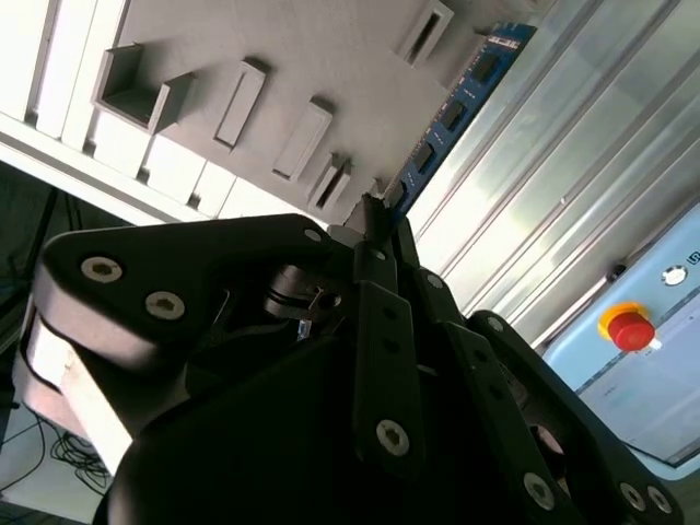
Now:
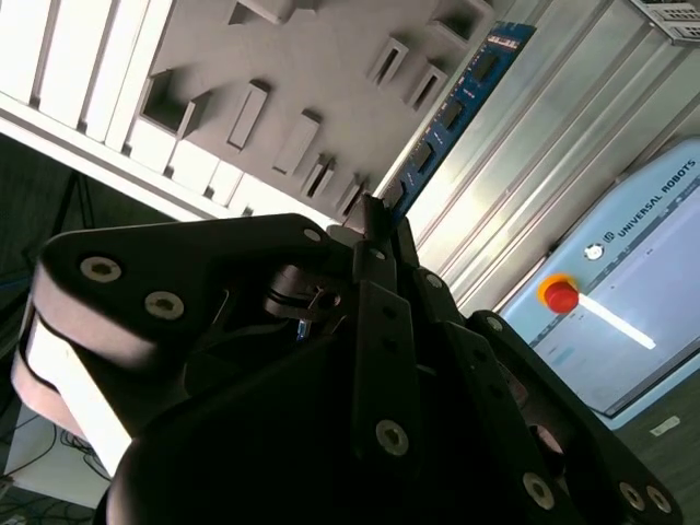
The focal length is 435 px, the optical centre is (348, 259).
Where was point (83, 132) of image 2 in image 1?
[33, 126]
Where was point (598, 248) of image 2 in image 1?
[680, 272]
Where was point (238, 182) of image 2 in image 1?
[230, 188]
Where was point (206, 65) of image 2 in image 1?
[187, 39]
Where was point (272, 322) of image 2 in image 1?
on the gripper
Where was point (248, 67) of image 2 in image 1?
[242, 41]
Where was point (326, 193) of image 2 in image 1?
[340, 202]
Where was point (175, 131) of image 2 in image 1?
[146, 124]
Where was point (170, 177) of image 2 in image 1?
[144, 182]
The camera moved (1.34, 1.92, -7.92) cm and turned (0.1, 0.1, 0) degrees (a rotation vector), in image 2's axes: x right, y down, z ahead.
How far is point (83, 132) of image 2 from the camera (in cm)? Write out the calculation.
In image 1: (33, 126)
Lens distortion: small
Corrected for the turn = (33, 126) rotated by (-0.1, -0.1, 0) degrees = (32, 127)
Parallax in x = 32 - 83 = -51 px
Pixels from centre = 32 - 348 = -316 px
Depth = (focal length × move right - pixels from centre × move ahead) / parallax = (435 × 1.34 - (-316) × (-7.92)) / (-51) = (582.9 - 2502.72) / (-51) = -1919.82 / (-51) = 37.6 cm
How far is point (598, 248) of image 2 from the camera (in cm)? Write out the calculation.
In image 1: (680, 272)
Lens distortion: small
Corrected for the turn = (680, 272) rotated by (-0.1, -0.1, 0) degrees = (679, 273)
Parallax in x = 679 - 598 = 81 px
Pixels from centre = 679 - 348 = 331 px
Depth = (focal length × move right - pixels from centre × move ahead) / parallax = (435 × 1.34 - 331 × (-7.92)) / 81 = (582.9 - (-2621.52)) / 81 = 3204.42 / 81 = 39.6 cm
